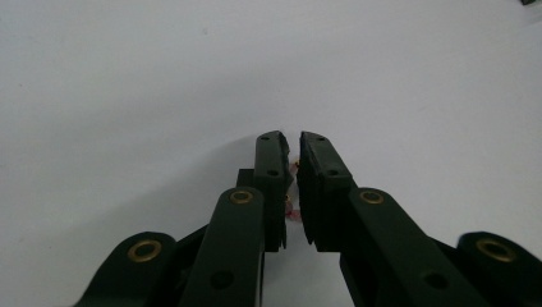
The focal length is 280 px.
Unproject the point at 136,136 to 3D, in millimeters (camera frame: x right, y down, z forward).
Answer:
(-52, -7, 106)

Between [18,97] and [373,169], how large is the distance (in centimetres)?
14.3

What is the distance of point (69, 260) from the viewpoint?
0.294ft

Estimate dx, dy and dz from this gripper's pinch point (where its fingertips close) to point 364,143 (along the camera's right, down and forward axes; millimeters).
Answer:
(33, -6, 15)

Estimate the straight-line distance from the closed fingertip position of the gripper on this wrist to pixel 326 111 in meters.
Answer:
0.030

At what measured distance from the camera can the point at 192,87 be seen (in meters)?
0.117

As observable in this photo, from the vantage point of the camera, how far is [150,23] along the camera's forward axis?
0.398ft

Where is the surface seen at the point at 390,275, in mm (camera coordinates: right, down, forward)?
(21, 22, 49)

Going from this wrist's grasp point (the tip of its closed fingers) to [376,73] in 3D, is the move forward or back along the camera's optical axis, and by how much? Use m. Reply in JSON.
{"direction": "forward", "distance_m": 0.029}

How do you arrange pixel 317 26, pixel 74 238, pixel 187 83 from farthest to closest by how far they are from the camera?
1. pixel 317 26
2. pixel 187 83
3. pixel 74 238

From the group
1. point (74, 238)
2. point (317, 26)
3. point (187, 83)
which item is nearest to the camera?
point (74, 238)

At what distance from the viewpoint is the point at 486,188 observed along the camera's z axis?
0.438ft

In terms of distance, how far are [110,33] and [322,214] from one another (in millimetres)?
113

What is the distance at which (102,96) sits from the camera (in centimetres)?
10.8

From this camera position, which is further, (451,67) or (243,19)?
(451,67)

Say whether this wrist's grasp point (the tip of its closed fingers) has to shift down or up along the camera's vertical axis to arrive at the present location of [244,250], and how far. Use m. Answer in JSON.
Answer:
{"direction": "down", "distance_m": 0.016}

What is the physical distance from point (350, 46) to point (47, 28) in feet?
0.441

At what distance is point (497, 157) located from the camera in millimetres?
141

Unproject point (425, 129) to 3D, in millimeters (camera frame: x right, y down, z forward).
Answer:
(76, -12, 136)

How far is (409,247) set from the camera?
5.4cm

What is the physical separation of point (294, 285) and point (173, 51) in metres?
0.107

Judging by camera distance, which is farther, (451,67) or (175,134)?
(451,67)

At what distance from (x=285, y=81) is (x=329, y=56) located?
2.8cm

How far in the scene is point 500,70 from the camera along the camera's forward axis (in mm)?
161

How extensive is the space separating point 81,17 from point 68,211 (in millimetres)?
81

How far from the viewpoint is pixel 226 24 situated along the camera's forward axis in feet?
0.426

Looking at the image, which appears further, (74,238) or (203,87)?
(203,87)
